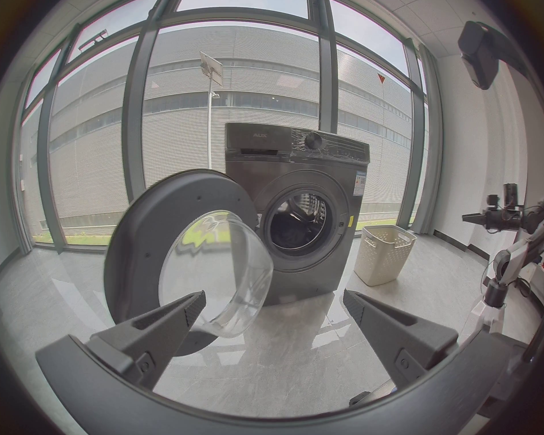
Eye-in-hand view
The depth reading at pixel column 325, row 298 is 78.4 centimetres.
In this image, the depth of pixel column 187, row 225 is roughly 23.5 centimetres.
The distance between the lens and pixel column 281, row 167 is 48.8 centimetres.
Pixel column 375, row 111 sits 109.5 centimetres from the camera.
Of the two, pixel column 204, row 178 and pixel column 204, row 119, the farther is pixel column 204, row 119.
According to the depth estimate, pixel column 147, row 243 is 16.9 centimetres from the camera.
